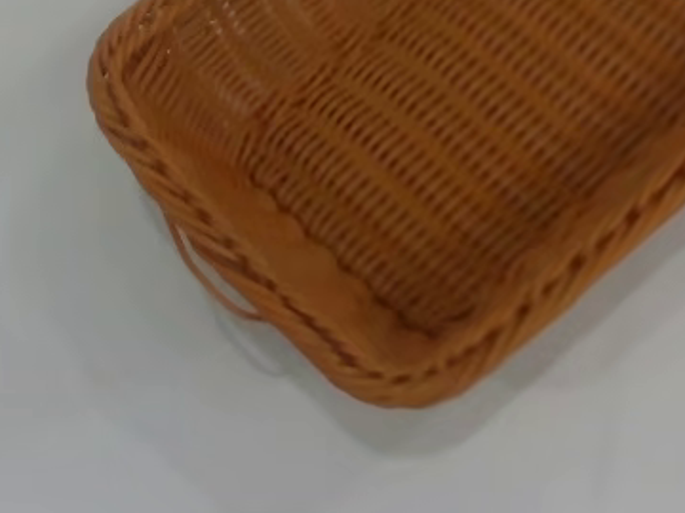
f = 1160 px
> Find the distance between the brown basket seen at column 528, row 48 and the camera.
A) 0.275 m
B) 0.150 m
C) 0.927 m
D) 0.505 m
D)
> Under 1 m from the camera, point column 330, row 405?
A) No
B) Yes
B)
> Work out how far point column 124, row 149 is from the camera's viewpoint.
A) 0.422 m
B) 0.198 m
A)
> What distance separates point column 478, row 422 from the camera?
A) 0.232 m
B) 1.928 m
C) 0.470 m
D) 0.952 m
C)
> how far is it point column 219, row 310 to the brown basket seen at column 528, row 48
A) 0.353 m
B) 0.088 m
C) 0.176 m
C)
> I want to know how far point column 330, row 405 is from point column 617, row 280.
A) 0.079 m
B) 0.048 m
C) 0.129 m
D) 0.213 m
C)
